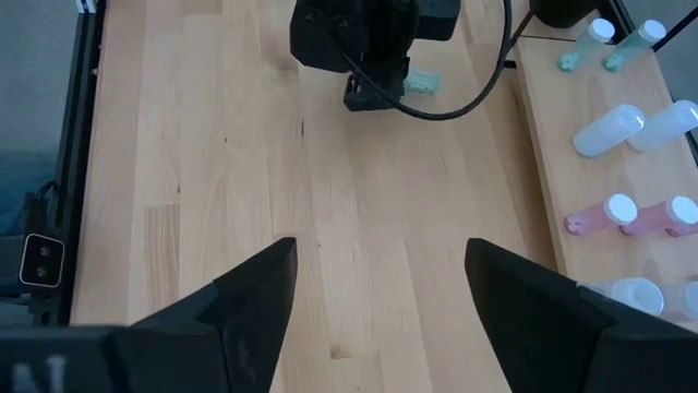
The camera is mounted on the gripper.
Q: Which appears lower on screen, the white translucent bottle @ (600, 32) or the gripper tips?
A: In the image, the gripper tips appear lower than the white translucent bottle @ (600, 32).
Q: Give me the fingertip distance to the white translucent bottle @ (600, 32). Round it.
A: Estimated at 17 in.
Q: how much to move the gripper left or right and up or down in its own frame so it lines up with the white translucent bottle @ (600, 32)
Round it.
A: Shift 10 in right and 3 in up.
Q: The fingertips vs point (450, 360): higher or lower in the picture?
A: The fingertips are higher in the picture.
